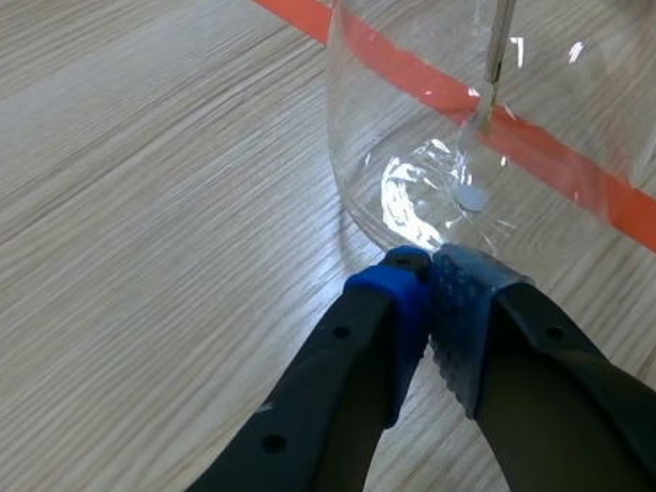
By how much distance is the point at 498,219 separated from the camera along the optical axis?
0.183 metres

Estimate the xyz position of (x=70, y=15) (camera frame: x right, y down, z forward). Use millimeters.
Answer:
(-116, -105, 270)

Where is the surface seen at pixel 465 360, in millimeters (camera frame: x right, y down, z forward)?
(31, 26, 128)

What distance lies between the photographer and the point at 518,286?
0.380ft

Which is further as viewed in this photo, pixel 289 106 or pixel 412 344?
pixel 289 106

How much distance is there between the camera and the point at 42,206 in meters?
0.208

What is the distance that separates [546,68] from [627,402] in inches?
6.83

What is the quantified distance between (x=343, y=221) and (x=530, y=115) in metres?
0.081

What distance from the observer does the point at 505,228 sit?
181 millimetres

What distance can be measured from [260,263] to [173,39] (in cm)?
12.5

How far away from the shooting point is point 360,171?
19.9 cm

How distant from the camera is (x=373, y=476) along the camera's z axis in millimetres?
147

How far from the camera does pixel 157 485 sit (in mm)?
152

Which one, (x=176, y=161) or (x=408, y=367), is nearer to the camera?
(x=408, y=367)

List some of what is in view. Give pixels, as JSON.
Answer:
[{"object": "rod", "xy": [505, 19]}]

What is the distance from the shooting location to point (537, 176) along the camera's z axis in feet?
0.619

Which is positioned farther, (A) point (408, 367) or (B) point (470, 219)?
(B) point (470, 219)

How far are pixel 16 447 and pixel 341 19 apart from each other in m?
0.199
